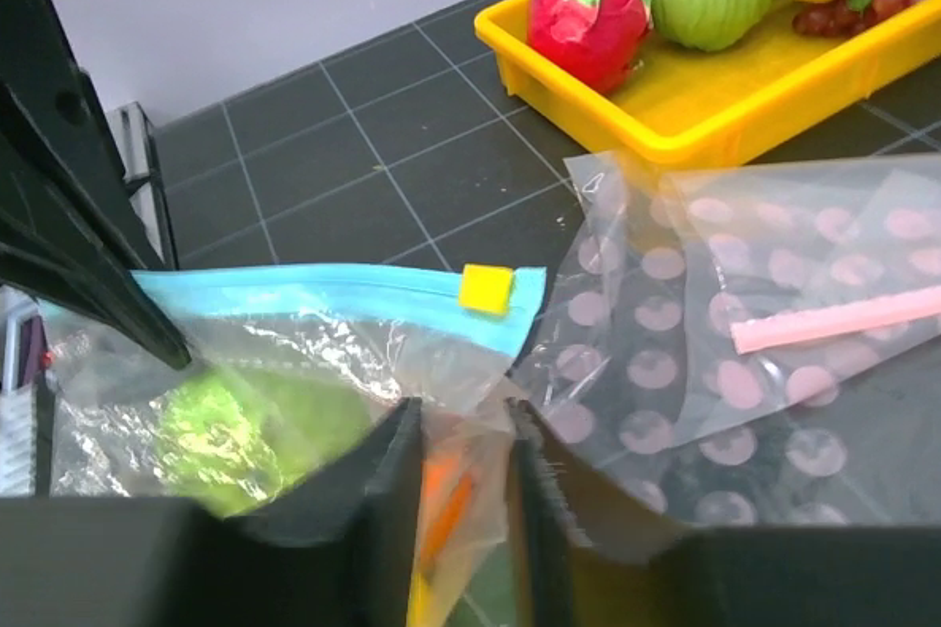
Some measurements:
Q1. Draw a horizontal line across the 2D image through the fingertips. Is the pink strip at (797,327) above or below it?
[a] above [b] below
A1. a

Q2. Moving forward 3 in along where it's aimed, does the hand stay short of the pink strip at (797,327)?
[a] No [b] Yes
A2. b

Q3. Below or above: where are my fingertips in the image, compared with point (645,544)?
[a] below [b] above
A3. b

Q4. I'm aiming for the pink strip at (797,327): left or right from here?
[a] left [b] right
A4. b

